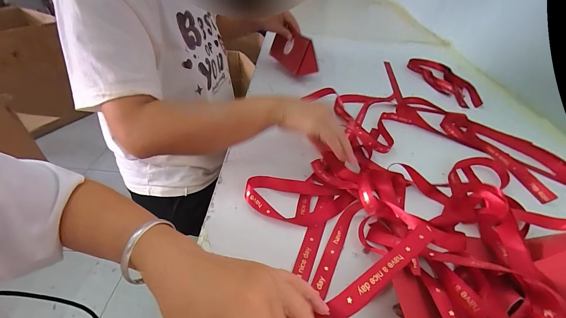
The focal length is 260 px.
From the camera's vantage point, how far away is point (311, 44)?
580 mm

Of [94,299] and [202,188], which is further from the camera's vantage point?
[94,299]

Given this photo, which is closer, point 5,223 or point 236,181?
point 5,223

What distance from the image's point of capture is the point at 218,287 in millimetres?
169

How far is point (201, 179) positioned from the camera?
59.3cm

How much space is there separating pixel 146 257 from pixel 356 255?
0.764ft

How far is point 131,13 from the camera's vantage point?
1.187 ft

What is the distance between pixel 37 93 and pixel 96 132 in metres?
0.295

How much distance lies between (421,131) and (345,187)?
0.262 metres

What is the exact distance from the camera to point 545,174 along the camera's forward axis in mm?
463

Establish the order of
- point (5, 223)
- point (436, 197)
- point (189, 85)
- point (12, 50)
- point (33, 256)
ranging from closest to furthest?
point (5, 223) < point (33, 256) < point (436, 197) < point (189, 85) < point (12, 50)

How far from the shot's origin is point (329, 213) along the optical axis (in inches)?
14.39

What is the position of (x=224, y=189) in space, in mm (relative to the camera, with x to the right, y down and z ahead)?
(-88, 45, 394)

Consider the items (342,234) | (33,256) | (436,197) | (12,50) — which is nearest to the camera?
(33,256)

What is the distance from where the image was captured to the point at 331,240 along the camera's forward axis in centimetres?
33.4

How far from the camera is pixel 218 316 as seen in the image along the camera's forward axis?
0.160 metres

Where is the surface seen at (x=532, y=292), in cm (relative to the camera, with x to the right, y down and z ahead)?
(22.2, 11.9, 23.5)

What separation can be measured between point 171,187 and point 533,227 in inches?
24.01

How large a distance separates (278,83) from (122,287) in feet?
2.954

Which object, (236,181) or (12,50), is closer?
(236,181)

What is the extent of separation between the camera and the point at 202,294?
0.170 m

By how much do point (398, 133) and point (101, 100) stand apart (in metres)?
0.499

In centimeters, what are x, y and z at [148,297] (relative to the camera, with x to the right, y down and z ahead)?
(-47.9, 49.5, 94.3)
